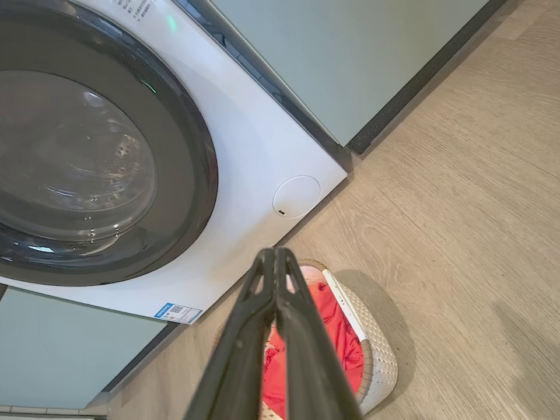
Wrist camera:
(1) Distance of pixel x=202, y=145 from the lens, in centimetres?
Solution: Roughly 44.7 cm from the viewpoint.
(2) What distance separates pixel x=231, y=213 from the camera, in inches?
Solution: It's roughly 23.5 in from the lens.
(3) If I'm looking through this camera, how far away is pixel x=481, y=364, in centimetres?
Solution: Maybe 37.7 cm.
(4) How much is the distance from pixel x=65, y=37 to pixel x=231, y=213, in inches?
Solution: It's about 15.0 in.
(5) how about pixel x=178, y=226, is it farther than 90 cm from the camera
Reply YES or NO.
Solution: NO
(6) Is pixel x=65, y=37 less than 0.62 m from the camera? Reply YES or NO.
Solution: YES
